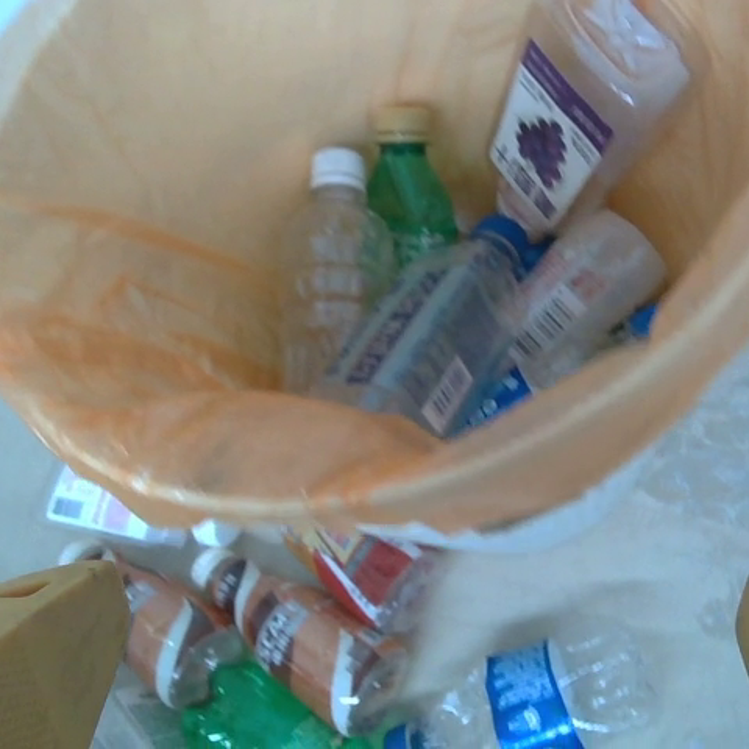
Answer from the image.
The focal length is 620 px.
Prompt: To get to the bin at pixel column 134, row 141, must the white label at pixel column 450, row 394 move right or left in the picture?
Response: Left

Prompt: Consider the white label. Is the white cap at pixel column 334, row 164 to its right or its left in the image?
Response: Left

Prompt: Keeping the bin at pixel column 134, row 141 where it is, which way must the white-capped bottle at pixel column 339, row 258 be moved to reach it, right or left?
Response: Left

